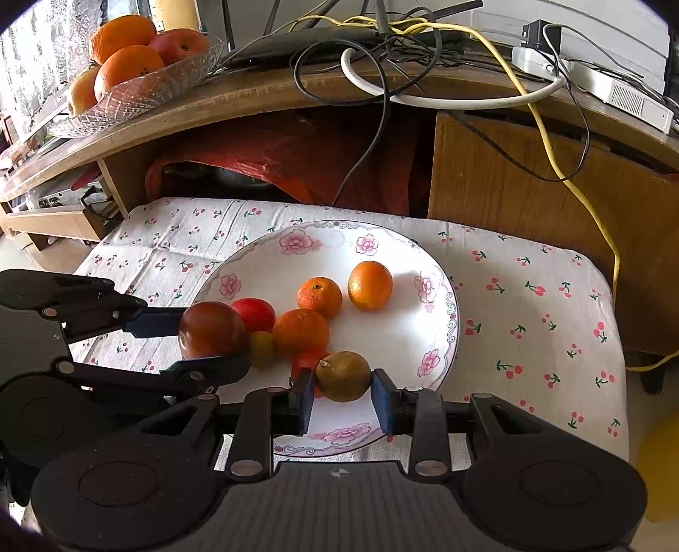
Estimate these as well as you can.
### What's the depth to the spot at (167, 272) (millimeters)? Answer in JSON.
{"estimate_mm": 285}

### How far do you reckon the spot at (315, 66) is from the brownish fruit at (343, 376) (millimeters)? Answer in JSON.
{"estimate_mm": 272}

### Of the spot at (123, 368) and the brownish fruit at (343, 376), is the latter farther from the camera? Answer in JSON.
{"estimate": false}

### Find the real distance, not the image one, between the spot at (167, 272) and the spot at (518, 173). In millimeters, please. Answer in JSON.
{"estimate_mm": 339}

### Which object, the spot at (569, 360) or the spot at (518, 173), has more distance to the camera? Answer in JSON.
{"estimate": "spot at (518, 173)"}

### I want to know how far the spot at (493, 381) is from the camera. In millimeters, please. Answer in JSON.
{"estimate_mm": 185}

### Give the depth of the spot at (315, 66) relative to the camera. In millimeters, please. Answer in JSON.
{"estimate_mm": 236}

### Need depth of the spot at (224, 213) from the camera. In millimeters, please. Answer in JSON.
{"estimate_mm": 322}

